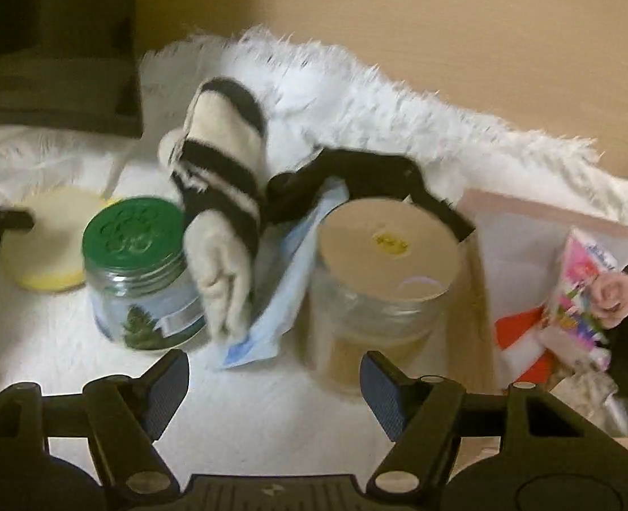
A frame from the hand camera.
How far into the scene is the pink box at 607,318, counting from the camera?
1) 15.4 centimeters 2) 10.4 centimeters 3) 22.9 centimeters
3
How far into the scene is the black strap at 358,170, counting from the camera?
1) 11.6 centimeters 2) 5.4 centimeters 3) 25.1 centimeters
3
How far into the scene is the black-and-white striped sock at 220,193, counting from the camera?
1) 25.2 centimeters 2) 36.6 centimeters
1
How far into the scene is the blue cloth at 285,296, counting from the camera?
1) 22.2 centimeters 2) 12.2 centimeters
1
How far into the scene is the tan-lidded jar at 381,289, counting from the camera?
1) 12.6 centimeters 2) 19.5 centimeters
2
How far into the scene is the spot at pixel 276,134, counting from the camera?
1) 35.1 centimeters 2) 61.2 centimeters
1
